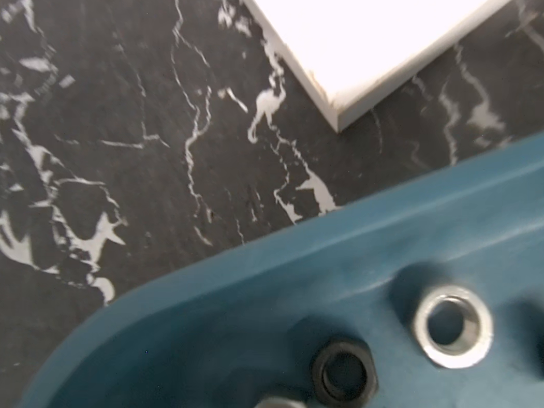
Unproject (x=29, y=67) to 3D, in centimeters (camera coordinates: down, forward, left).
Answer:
(-5.3, 16.6, 10.2)

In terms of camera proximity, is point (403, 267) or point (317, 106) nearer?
point (403, 267)

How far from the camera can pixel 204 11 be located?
15.3cm

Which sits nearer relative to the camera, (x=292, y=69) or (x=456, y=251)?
(x=456, y=251)

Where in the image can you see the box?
(415, 210)

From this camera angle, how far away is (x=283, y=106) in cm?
14.0

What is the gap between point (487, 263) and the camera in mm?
111

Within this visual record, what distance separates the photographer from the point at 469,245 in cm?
11.3

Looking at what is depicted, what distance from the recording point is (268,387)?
119mm

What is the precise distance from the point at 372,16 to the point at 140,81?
9.4cm

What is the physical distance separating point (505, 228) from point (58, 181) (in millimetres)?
172

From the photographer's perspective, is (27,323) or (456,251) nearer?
(456,251)

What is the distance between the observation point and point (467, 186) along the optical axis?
0.058m

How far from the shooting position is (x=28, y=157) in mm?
159

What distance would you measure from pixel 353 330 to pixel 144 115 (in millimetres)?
114

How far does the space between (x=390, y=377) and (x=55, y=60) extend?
0.590ft

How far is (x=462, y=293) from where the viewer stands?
0.336 ft

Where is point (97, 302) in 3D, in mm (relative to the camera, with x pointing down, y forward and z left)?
(37, 142, 67)
